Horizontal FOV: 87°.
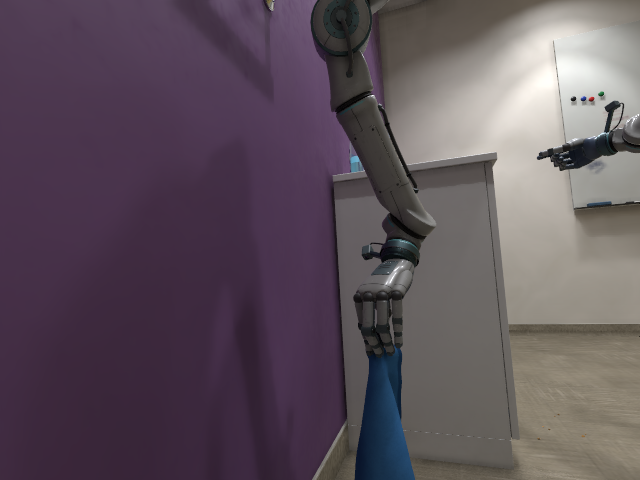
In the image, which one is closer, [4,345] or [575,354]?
[4,345]

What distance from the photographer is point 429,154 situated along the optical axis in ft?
8.579

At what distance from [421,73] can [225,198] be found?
2.679 metres

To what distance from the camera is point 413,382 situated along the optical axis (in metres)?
0.927

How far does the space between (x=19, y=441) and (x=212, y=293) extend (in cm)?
23.6

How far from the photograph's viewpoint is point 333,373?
3.012 feet

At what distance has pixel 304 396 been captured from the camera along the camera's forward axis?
2.355ft

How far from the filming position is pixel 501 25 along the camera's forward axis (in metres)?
2.511

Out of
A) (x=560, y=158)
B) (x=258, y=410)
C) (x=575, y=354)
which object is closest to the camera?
(x=258, y=410)

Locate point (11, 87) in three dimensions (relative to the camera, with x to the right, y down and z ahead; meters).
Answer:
(-0.226, -0.112, 0.249)

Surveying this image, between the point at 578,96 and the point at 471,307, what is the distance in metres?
2.272

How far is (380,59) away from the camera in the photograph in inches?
106.52

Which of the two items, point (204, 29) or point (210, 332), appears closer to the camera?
point (210, 332)

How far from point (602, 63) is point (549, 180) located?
2.730ft

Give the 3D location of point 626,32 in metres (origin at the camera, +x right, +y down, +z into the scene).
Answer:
(2.022, -1.369, 2.244)

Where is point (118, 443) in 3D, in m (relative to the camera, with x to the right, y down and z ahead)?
(-0.182, 0.184, 0.307)

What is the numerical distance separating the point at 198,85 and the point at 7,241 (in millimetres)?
309

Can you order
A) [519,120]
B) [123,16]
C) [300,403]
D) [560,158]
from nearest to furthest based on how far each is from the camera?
[123,16] < [300,403] < [560,158] < [519,120]

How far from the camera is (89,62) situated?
0.310m

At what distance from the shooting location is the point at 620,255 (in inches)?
86.27

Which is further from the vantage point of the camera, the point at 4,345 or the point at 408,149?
the point at 408,149

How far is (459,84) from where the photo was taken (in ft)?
8.460

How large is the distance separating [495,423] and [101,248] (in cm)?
95.9
